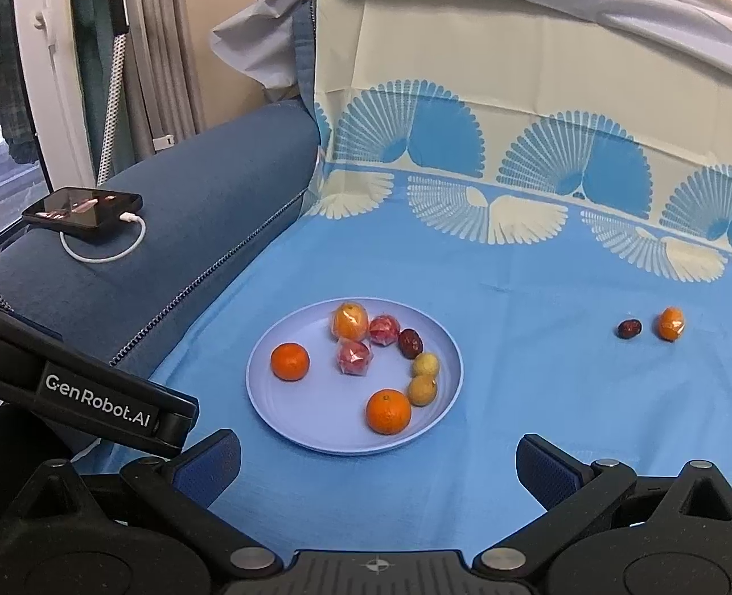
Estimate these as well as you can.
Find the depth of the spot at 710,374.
358 millimetres.
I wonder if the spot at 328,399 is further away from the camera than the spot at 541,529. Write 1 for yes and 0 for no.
1
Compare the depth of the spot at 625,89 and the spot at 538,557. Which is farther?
The spot at 625,89.
